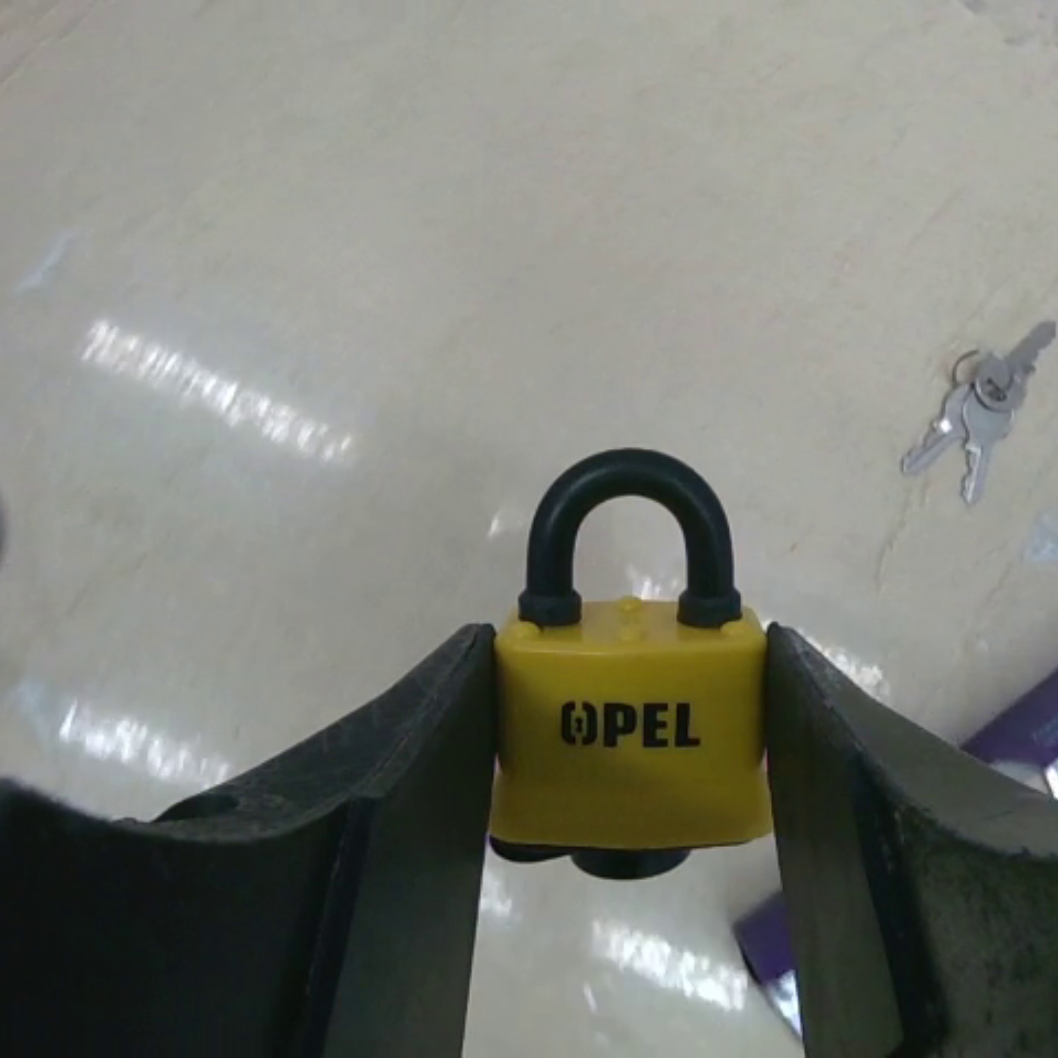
[request] How wide does the hand have to open to take the yellow padlock?
(A) 6.3 inches (B) 3.2 inches (C) 1.6 inches (D) 12.6 inches
[reply] C
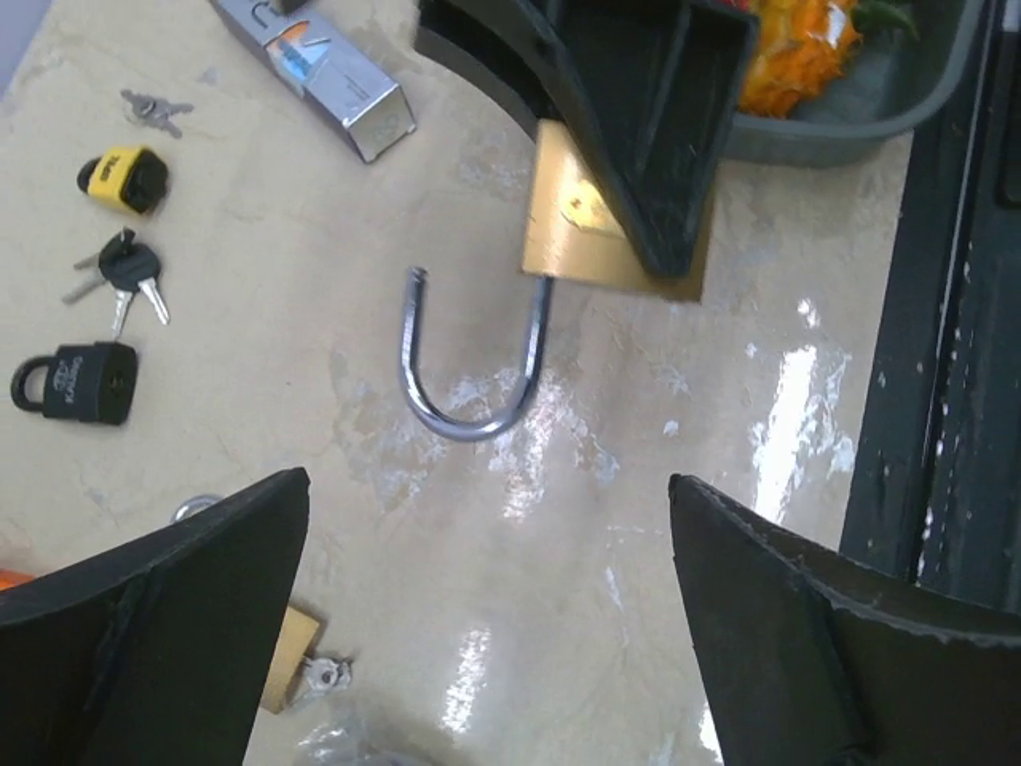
[request] How wide does the hand have to open to take the black padlock?
(A) 3.7 inches (B) 2.0 inches
[reply] B
